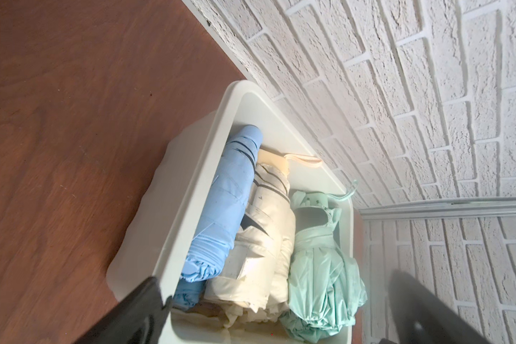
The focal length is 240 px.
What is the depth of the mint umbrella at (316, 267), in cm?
31.0
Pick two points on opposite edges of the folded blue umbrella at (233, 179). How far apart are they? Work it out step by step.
True span ≈ 15.7 cm
Endpoints: (200, 281), (252, 125)
Apparent span = √((252 − 200)² + (281 − 125)²) = 164 px
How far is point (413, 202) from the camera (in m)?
0.823
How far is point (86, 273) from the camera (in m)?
0.225
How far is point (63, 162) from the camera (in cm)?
22.7
